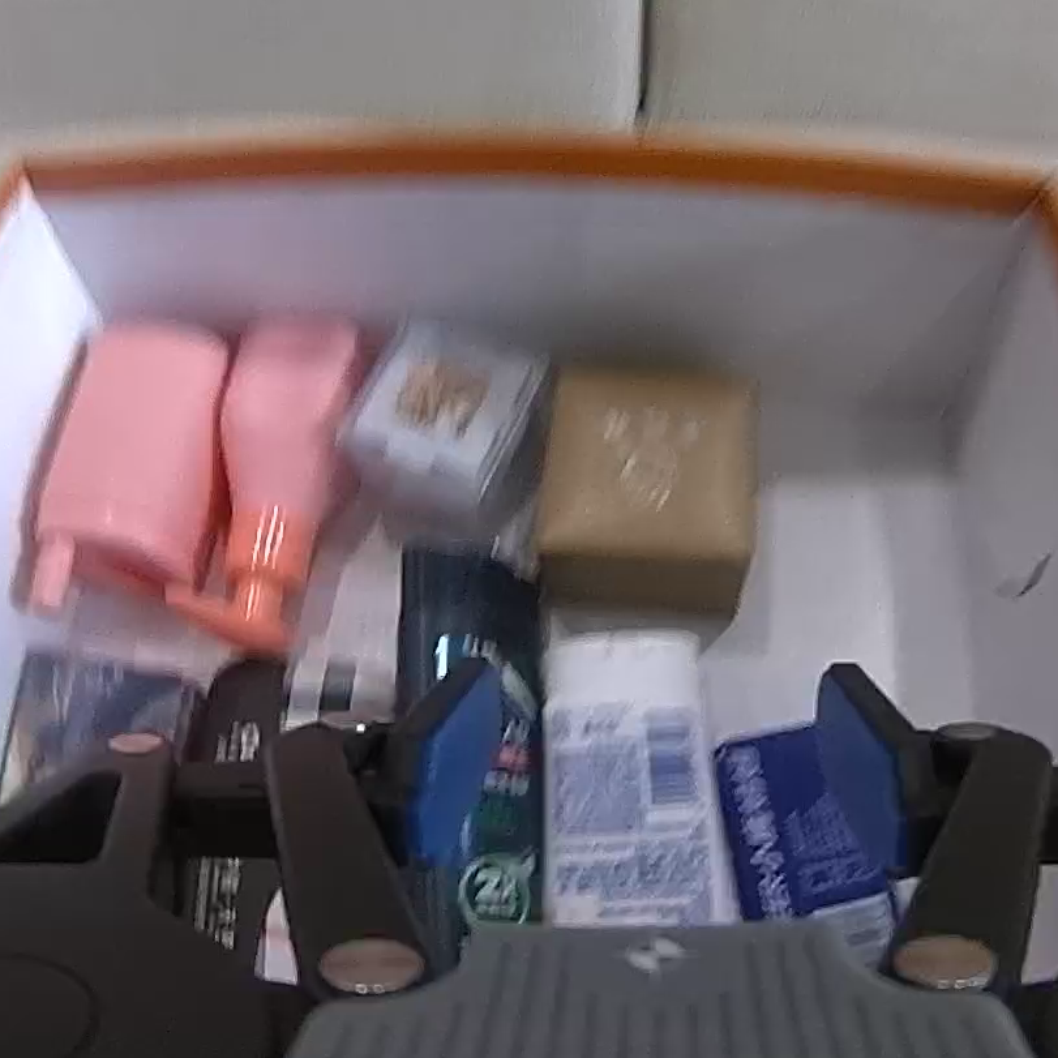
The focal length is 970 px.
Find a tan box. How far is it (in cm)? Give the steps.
Pixel: (652, 485)
Edges: (540, 494), (758, 509)
Span in the image = √((758 − 540)² + (509 − 494)²) = 219 px
Real span ≈ 5.9 cm
Depth = focal length × real span ÷ span in the image = 970 × 5.9 ÷ 219 = 26.1 cm
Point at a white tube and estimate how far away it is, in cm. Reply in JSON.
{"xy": [630, 771], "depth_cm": 24.4}
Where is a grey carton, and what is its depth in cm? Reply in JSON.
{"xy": [444, 422], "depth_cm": 27.3}
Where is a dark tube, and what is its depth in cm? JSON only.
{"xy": [483, 616], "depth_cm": 25.8}
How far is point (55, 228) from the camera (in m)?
0.25
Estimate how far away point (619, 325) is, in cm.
30.6
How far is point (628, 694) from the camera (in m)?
0.25
